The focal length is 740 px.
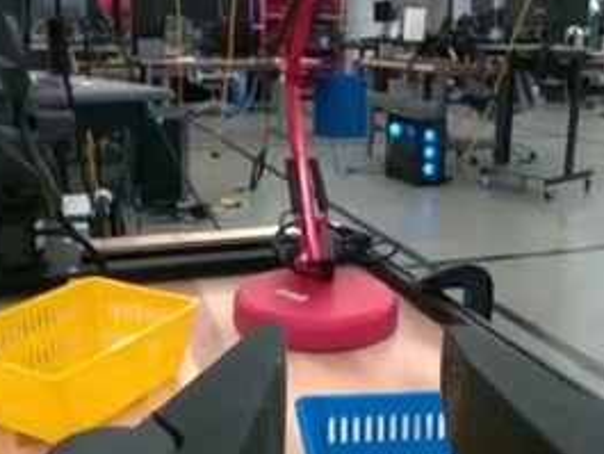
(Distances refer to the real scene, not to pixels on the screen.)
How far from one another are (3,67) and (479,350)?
48.4 centimetres

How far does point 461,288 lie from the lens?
28.32 inches

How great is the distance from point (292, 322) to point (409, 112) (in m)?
4.457

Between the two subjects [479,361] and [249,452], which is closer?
[249,452]

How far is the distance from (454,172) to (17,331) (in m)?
5.034

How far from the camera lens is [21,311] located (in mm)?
534

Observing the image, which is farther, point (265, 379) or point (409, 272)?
point (409, 272)

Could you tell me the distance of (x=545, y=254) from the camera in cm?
373.5

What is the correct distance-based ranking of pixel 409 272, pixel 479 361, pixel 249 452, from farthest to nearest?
pixel 409 272 → pixel 479 361 → pixel 249 452

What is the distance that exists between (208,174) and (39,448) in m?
3.996

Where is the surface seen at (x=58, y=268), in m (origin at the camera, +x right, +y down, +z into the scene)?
(-0.239, 0.040, 0.723)

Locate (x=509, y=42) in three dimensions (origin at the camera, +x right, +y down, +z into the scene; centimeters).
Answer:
(126.3, -112.3, 452.1)

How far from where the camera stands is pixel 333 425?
0.415 metres

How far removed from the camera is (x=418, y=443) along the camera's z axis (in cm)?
42.0

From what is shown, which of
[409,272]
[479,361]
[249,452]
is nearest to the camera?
[249,452]

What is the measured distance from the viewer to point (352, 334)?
61.3 cm

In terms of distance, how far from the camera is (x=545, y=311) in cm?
303.2

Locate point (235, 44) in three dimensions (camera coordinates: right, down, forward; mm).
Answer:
(-415, -1144, 4658)

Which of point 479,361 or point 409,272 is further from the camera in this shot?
point 409,272

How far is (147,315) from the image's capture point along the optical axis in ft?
1.892

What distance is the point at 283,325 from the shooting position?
0.611 meters

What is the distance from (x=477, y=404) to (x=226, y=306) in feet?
2.031

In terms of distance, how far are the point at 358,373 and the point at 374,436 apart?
6.01 inches
